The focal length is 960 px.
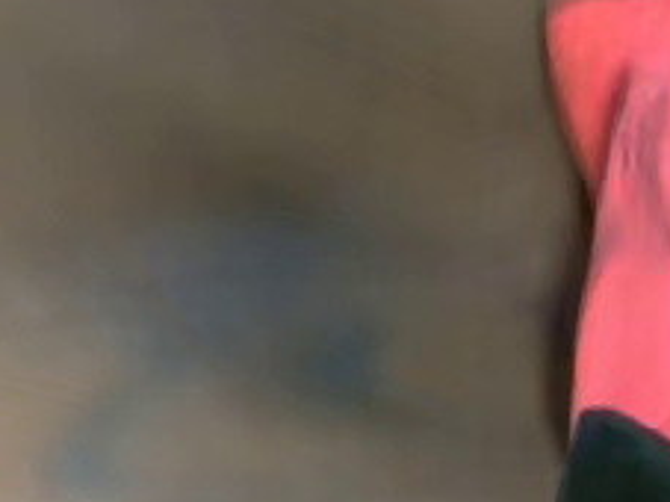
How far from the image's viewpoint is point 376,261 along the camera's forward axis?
1.189 feet

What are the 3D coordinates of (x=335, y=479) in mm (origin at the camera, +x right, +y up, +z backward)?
(-2, -74, -333)

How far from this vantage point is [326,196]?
37.0 cm

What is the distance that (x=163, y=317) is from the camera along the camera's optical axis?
345 mm

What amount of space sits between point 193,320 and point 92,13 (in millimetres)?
141

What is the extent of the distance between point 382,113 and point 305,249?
6.4cm

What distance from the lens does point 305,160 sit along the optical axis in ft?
1.229

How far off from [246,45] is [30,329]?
14.4cm

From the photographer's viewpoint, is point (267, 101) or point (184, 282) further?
point (267, 101)

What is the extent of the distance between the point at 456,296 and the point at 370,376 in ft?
0.140

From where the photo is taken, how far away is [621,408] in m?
0.327

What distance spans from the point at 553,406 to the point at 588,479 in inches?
9.95

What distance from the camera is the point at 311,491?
331 mm

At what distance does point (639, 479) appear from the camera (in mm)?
95

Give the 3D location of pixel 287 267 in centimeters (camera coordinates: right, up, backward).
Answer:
(-1.8, -0.6, -35.8)

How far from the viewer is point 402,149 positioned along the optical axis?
14.97 inches

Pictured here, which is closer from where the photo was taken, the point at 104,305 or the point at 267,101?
the point at 104,305

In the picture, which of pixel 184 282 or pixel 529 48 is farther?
pixel 529 48

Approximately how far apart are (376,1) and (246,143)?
8.5cm

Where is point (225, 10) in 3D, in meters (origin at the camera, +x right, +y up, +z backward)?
(-0.044, 0.100, -0.395)

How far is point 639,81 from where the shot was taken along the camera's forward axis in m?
0.358
